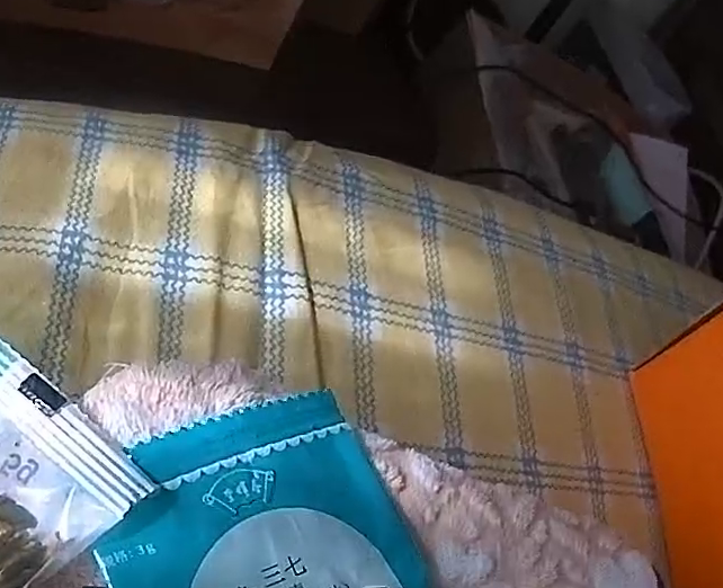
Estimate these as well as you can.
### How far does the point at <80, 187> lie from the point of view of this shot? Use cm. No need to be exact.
19 cm

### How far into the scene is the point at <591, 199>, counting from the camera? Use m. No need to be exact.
0.62 m

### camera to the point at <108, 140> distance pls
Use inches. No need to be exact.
8 in

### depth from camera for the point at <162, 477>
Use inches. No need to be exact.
5 in

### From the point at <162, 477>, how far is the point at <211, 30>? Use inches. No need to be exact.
18 in

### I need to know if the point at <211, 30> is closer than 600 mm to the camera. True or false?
true

